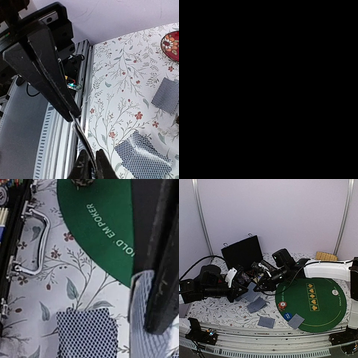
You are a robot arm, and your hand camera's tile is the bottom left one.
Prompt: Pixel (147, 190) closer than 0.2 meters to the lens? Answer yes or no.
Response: yes

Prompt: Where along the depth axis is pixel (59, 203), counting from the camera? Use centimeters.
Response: About 40.4 centimeters.

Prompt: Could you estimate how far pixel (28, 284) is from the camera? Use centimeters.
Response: About 33.6 centimeters from the camera.

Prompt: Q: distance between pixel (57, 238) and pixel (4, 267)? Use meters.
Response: About 0.096 meters, straight-line.

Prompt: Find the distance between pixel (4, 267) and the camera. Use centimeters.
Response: Roughly 30.9 centimeters from the viewpoint.

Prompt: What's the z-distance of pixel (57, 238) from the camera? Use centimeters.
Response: It's about 37.4 centimeters away.

